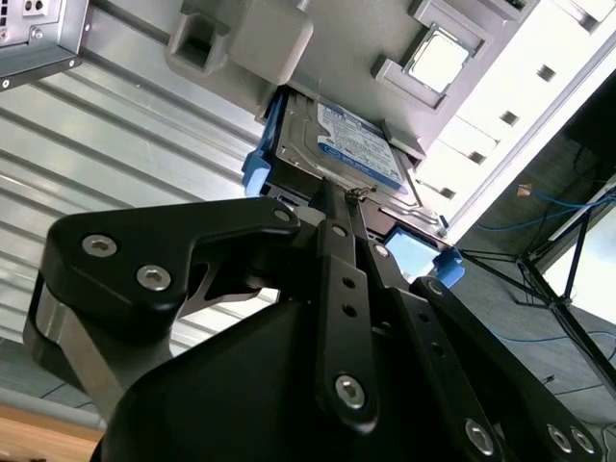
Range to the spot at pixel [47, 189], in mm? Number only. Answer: 351
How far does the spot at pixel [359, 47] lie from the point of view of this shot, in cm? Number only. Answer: 27.6
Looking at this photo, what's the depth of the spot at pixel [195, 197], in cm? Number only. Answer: 35.5
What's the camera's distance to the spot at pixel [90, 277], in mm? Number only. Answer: 67
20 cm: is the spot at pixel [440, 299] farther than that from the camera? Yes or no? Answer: No
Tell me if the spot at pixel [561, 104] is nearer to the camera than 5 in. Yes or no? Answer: No
